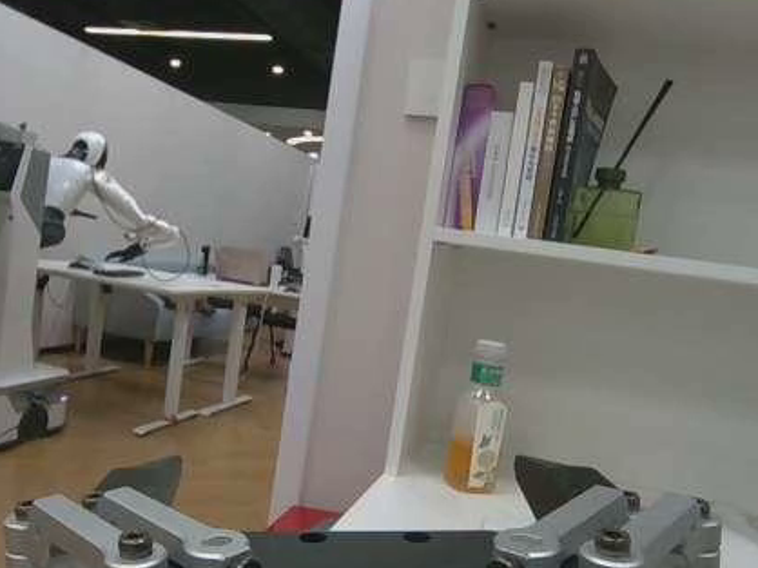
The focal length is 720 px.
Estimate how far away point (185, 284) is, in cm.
355.4
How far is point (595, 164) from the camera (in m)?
1.09
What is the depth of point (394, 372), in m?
1.22
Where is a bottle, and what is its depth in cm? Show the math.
Location: (481, 412)
Edge pixels: (466, 490), (496, 342)
Apparent size = √((496 - 466)² + (490 - 342)²) = 151 px
Real size ≈ 19.8 cm
Depth = focal length × real size / apparent size = 720 × 19.8 / 151 = 94.4 cm
